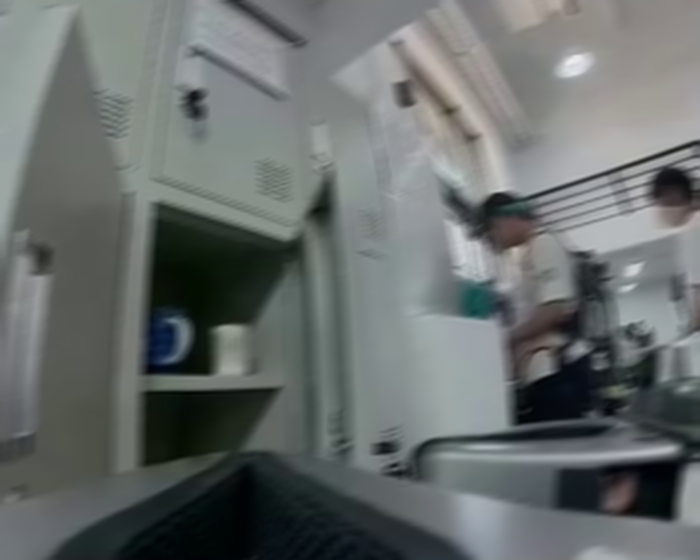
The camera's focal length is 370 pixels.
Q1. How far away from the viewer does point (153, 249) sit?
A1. Roughly 518 millimetres.

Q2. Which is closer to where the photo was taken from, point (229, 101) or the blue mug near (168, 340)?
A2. The blue mug near (168, 340).

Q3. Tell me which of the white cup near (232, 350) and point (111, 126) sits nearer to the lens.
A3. Point (111, 126).

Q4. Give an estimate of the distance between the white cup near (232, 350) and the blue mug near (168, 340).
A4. Roughly 107 millimetres.

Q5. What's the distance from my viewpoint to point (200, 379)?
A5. Roughly 402 millimetres.

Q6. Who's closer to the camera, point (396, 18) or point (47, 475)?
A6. Point (47, 475).

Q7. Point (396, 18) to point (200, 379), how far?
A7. Roughly 1929 millimetres.

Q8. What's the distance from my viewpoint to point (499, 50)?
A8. Roughly 4674 millimetres.

